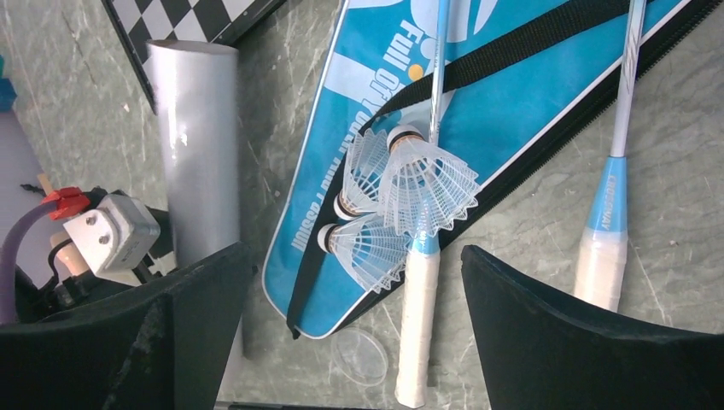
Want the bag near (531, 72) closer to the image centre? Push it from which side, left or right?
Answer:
right
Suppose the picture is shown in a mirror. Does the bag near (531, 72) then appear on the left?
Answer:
yes
